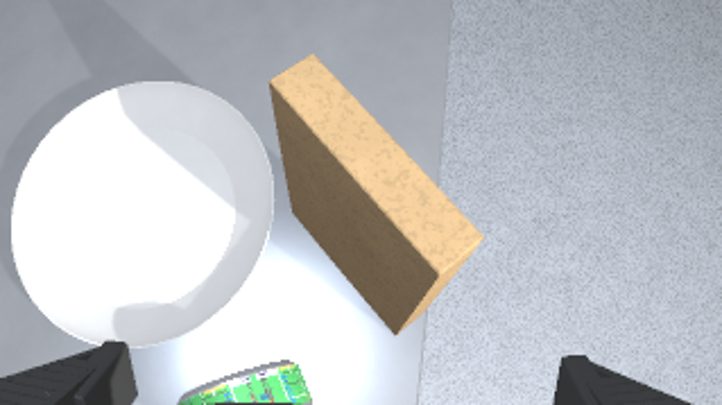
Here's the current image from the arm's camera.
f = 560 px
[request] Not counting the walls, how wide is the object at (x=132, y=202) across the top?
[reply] Approx. 21.8 cm.
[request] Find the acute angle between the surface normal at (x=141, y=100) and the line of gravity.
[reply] Approx. 35°.
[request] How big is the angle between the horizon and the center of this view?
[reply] Approx. 68°.
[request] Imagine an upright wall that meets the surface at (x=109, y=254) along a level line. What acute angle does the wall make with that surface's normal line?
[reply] Approx. 0°.
